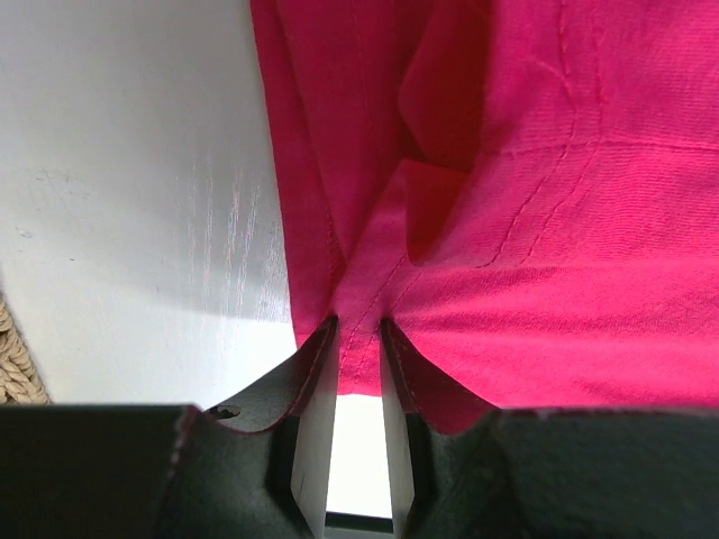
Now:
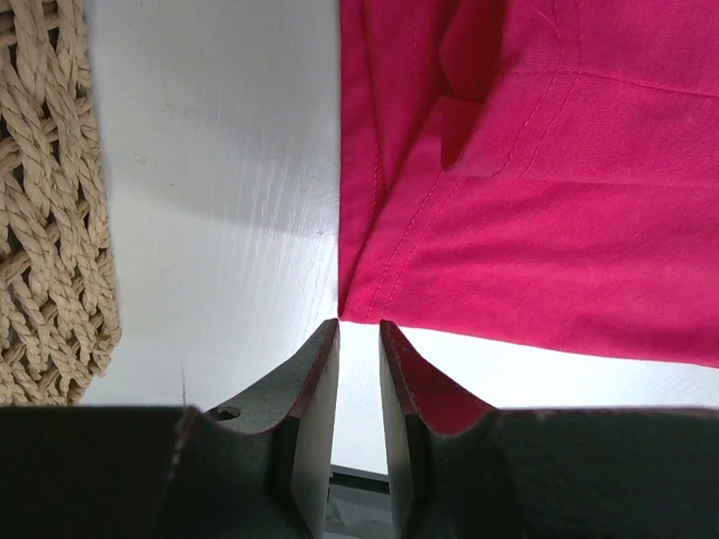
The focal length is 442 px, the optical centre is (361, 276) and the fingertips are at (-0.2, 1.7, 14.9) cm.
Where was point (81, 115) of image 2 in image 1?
out of view
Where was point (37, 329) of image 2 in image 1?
out of view
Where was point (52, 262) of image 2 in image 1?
out of view
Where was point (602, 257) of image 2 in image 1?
[617, 331]
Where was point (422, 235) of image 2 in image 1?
[393, 305]
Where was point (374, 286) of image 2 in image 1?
[341, 353]
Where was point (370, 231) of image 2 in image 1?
[328, 301]
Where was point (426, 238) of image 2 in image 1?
[398, 308]
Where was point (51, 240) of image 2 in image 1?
out of view
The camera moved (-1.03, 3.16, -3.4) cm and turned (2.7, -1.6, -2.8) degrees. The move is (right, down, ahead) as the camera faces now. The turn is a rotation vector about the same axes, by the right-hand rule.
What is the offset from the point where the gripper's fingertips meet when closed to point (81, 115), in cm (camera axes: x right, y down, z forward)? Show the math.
Match in image 1: out of view, so can't triangulate
Estimated depth ~ 13.7 cm
Right of the camera ~ -8.8 cm
Down from the camera ~ -5.1 cm
Offset = (right, down, depth) - fingertips = (-8.8, -5.1, 13.7) - (-0.2, 1.7, 14.9) = (-8.6, -6.8, -1.2) cm
If I closed now, would that point be between the fingertips? no
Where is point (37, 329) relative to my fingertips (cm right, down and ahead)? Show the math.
Match in image 1: out of view, so can't triangulate
Estimated depth ~ 15.3 cm
Right of the camera ~ -11.4 cm
Down from the camera ~ 1.9 cm
Offset = (right, down, depth) - fingertips = (-11.4, 1.9, 15.3) - (-0.2, 1.7, 14.9) = (-11.2, 0.2, 0.4) cm
If I closed now, would that point be between the fingertips? no
